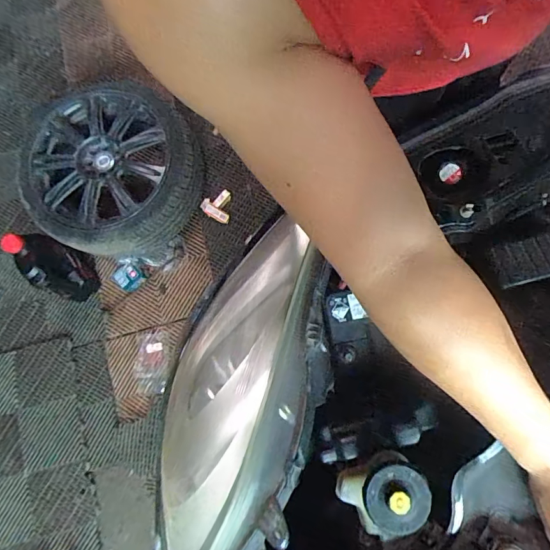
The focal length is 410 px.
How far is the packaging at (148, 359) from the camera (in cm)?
138.8
